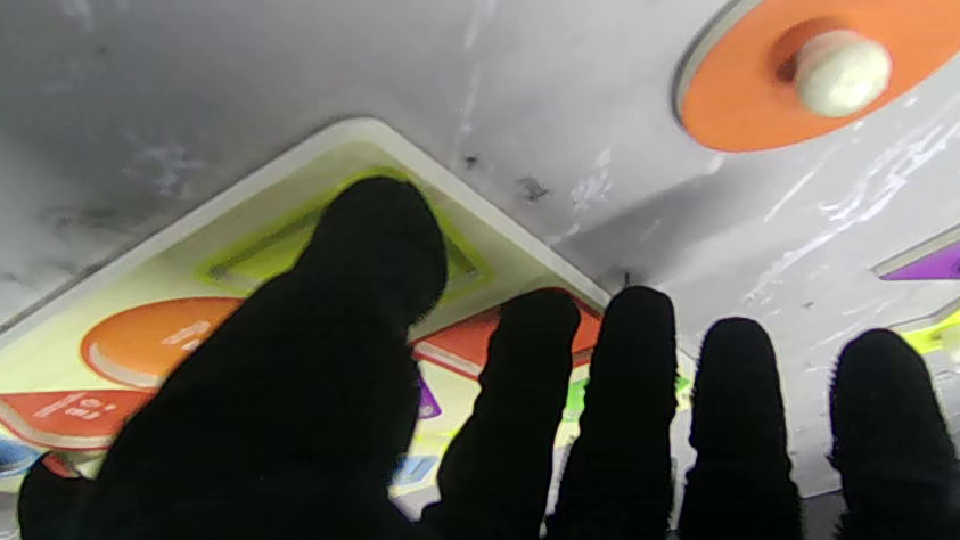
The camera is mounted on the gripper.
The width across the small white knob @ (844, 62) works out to 1.4 cm.
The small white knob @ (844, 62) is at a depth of 9.3 cm.
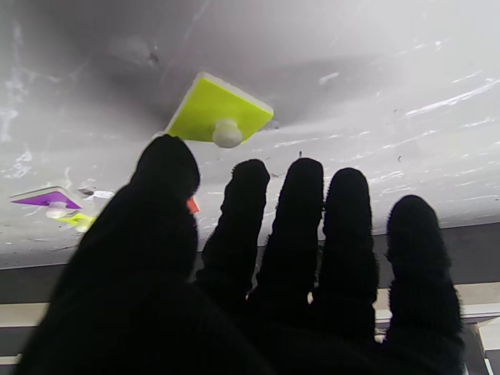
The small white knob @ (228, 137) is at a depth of 12.8 cm.
